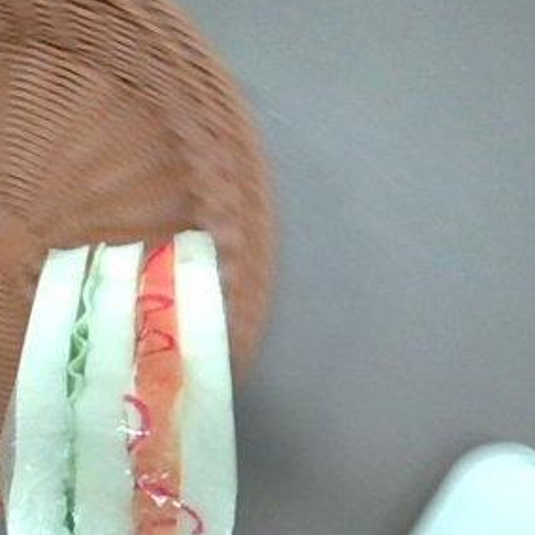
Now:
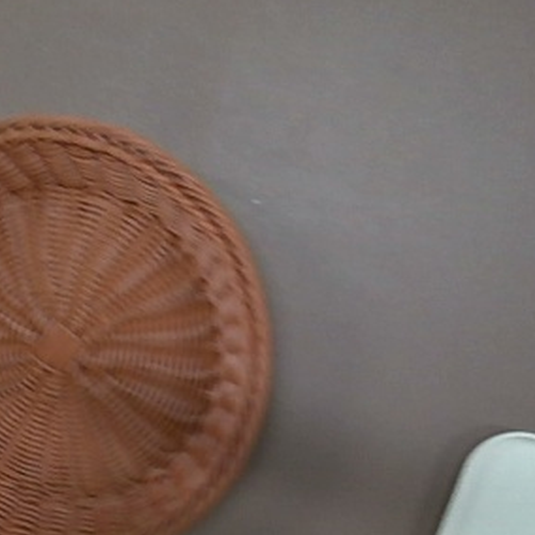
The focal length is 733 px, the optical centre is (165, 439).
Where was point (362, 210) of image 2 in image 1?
[400, 153]
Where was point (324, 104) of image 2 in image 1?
[384, 14]
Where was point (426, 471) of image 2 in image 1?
[406, 472]
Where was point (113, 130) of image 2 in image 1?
out of view
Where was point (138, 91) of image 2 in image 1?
out of view
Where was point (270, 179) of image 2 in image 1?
[300, 92]
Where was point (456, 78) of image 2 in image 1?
out of view
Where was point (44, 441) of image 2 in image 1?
out of view
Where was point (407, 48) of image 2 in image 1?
out of view
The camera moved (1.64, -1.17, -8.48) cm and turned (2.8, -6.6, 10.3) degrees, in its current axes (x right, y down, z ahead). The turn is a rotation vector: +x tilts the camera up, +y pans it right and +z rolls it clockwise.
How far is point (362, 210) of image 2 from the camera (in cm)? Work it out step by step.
Match in image 1: (400, 153)
Lens distortion: small
With the camera's turn undone = (400, 153) rotated by (-2.8, 6.6, -10.3) degrees = (437, 137)
Shift in x = 437 - 362 = 75 px
Pixels from centre = 437 - 165 = 272 px
Depth = (focal length * move right - pixels from centre * move ahead) / shift = (733 * 1.64 - 272 * (-8.48)) / 75 = (1202.12 - (-2306.56)) / 75 = 3508.68 / 75 = 46.8 cm
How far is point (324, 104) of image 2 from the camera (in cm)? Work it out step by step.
Match in image 1: (384, 14)
Lens distortion: small
With the camera's turn undone = (384, 14) rotated by (-2.8, 6.6, -10.3) degrees = (393, 7)
Shift in y = 7 - 104 = -97 px
Pixels from centre = 7 - 439 = -432 px
Depth = (focal length * move down - pixels from centre * move ahead) / shift = (733 * (-1.17) - (-432) * (-8.48)) / (-97) = (-857.61 - 3663.36) / (-97) = -4520.97 / (-97) = 46.6 cm
